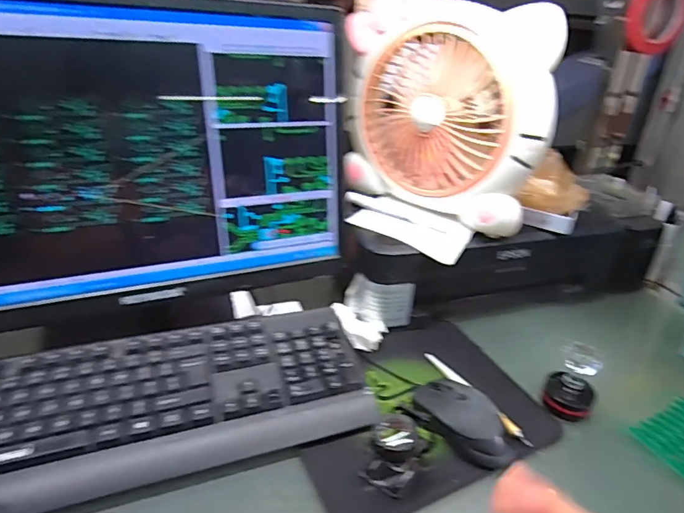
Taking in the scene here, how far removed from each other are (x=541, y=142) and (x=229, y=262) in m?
0.372

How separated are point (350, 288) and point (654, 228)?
0.477 meters

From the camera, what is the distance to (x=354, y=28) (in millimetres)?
585

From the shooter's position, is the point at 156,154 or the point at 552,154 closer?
the point at 156,154

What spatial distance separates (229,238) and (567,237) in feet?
1.376

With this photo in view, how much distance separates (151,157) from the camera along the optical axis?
1.573 feet

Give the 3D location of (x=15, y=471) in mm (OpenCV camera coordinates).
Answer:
(-248, 165, 392)

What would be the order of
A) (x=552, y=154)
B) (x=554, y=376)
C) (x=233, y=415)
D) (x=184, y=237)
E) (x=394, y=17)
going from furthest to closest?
(x=184, y=237) → (x=552, y=154) → (x=394, y=17) → (x=554, y=376) → (x=233, y=415)

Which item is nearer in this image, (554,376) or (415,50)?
(554,376)

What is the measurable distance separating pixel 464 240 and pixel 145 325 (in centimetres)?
41.7

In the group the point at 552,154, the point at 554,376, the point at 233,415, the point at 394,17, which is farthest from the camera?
the point at 552,154

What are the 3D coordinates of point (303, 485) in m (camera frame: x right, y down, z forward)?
(-0.031, 0.195, 0.411)

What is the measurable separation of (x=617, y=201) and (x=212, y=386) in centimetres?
61.1

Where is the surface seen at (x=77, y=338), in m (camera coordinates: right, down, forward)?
(-0.310, 0.097, 0.597)

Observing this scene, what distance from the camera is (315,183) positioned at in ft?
1.794

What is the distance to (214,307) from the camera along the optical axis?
2.171ft

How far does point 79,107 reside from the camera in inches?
17.57

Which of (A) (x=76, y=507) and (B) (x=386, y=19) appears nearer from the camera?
(A) (x=76, y=507)

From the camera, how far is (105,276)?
1.674 feet

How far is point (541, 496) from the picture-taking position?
22.9 centimetres

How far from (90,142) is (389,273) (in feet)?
1.082

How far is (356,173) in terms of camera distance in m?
0.648

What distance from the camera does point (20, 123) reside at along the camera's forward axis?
1.407ft
